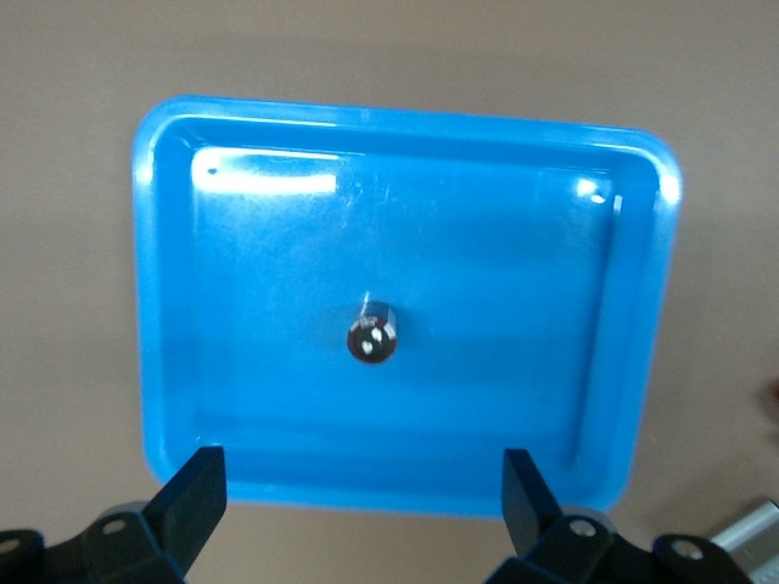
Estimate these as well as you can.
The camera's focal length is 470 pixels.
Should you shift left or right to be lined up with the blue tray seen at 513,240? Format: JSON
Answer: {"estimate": "right"}
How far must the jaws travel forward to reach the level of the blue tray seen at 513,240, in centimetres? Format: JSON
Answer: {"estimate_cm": 16.5}
